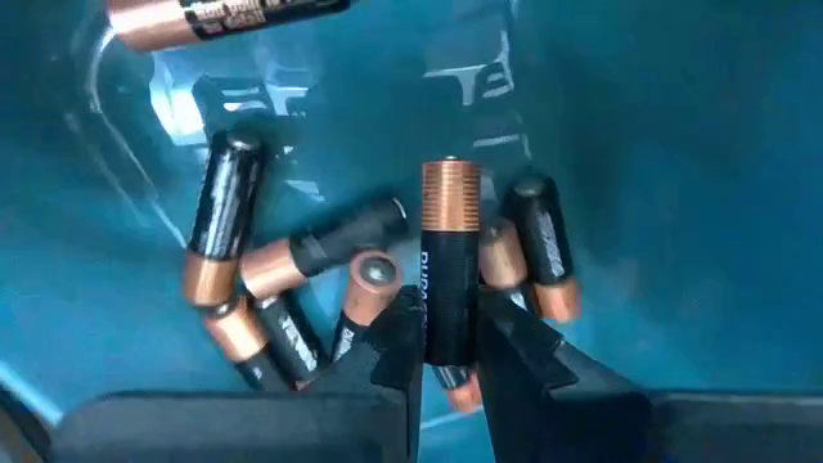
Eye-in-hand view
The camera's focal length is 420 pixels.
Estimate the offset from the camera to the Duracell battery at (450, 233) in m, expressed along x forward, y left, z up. [0.094, -0.008, 0.000]
